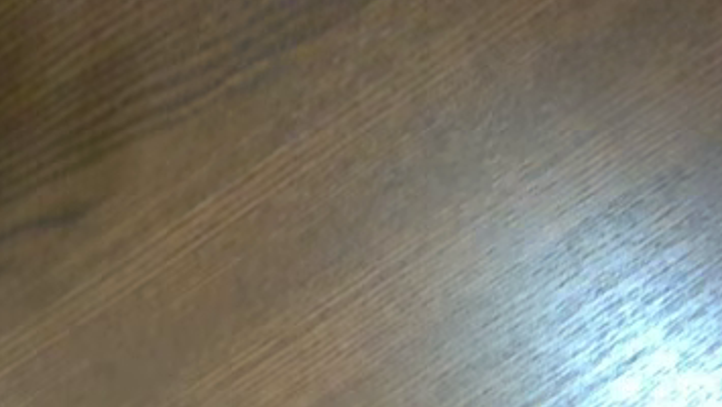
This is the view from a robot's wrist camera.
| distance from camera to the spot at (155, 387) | 8.6 inches |
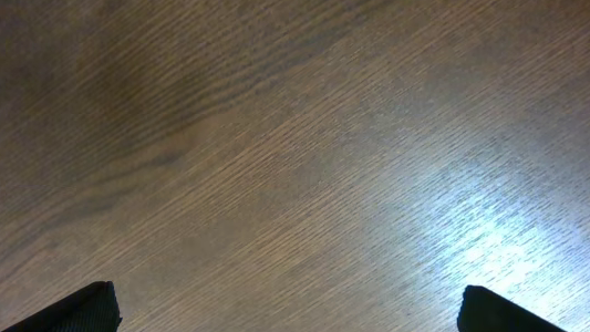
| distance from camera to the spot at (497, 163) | 8.8 inches |
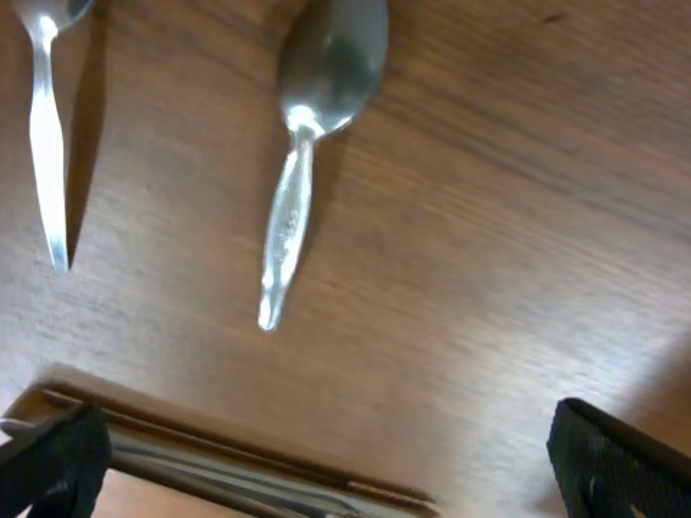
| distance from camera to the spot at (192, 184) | 6.4 inches |
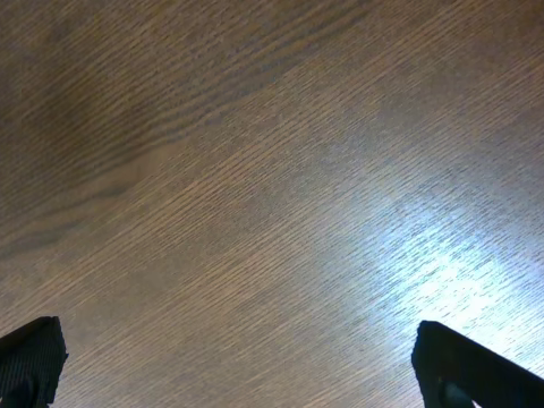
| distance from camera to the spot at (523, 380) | 2.7 inches |
